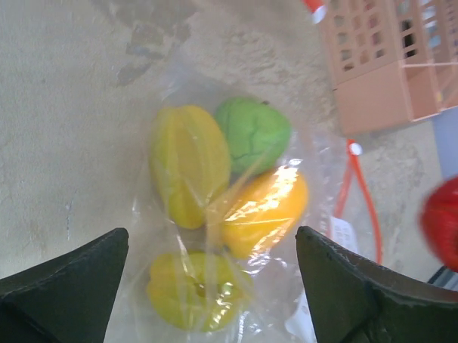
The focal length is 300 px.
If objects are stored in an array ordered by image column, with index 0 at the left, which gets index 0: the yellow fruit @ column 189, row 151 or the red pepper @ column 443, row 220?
the yellow fruit
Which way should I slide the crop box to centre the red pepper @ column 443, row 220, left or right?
right
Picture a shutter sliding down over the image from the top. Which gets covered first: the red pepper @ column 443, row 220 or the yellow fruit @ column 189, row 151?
the yellow fruit
